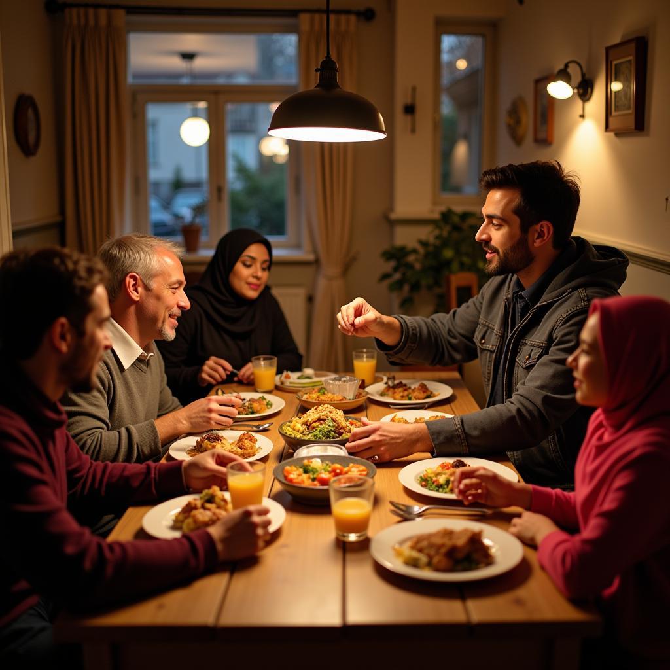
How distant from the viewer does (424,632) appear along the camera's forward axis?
1235mm

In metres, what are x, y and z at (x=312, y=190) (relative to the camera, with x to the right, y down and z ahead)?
(-0.15, -0.98, 5.14)

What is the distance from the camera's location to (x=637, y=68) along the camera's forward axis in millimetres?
2980

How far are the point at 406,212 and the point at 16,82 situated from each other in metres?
2.49

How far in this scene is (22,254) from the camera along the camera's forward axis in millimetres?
1386

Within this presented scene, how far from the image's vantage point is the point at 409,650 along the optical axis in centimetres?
130

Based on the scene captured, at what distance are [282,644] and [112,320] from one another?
48.6 inches

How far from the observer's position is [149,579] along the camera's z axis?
1327mm

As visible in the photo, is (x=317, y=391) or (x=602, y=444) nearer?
(x=602, y=444)

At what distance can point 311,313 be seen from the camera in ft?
17.6

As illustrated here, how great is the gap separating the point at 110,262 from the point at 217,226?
3.19m

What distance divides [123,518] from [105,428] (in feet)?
1.44

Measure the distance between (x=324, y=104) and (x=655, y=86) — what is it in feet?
5.11

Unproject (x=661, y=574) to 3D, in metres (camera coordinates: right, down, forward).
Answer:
(0.61, 0.45, 1.42)

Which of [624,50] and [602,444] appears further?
[624,50]

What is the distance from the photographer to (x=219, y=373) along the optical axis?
9.70 ft

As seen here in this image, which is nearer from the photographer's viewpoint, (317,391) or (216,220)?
(317,391)

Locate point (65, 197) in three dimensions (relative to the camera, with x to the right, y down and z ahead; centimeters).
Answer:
(-179, -91, 502)

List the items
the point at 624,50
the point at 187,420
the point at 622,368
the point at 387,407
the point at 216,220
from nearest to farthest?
the point at 622,368 < the point at 187,420 < the point at 387,407 < the point at 624,50 < the point at 216,220

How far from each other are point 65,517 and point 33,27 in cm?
419

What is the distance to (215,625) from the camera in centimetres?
124

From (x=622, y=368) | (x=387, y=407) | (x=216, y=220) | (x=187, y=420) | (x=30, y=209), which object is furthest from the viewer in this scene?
(x=216, y=220)

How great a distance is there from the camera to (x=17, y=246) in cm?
425
